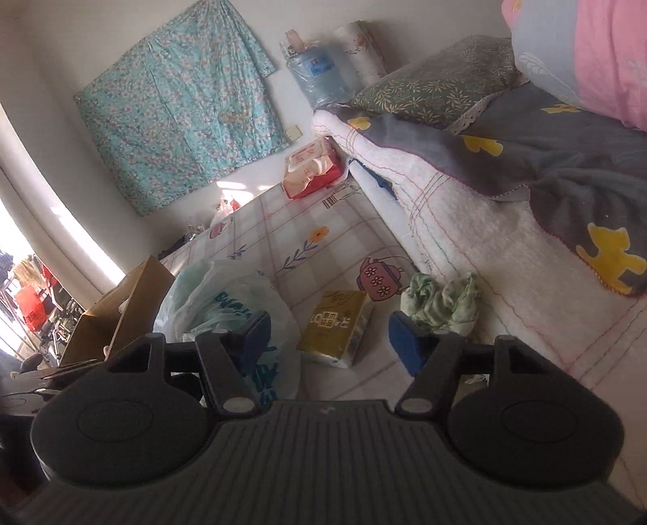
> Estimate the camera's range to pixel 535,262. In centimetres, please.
19.3 cm
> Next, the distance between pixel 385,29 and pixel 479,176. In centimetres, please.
190.7 cm
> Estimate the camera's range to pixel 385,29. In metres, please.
1.594 m
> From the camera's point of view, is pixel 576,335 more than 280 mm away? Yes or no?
no
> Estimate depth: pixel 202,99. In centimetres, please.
166.8 cm
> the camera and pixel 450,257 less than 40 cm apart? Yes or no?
yes
